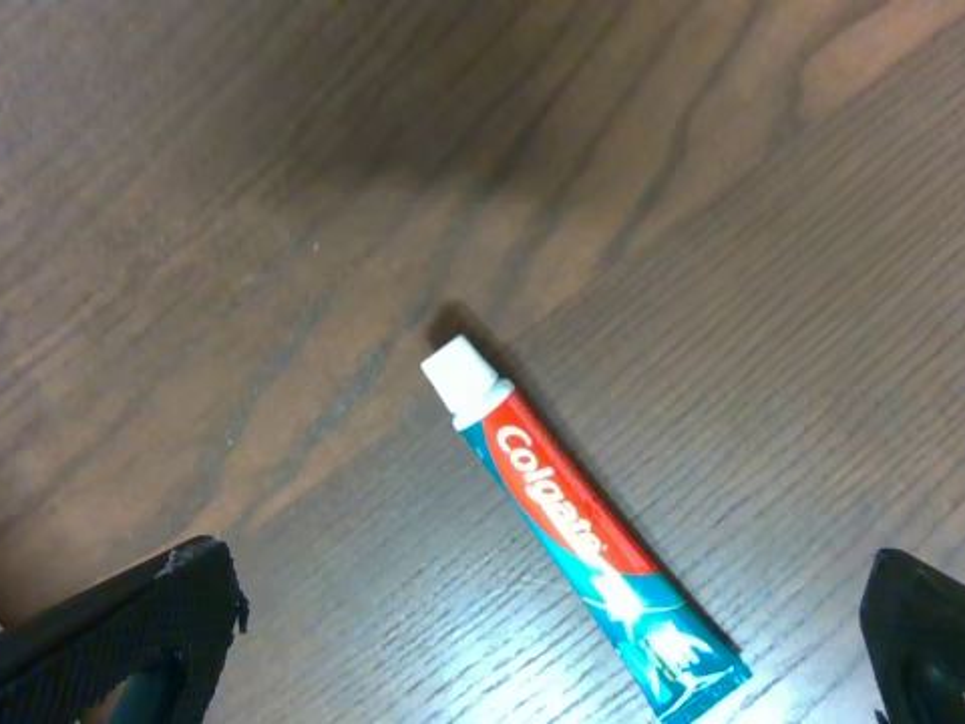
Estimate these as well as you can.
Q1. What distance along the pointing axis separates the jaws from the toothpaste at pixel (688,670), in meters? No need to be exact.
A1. 0.08 m.

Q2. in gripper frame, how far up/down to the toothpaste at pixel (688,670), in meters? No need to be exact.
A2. Down: 0.11 m.

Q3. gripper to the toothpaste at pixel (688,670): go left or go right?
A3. Right.

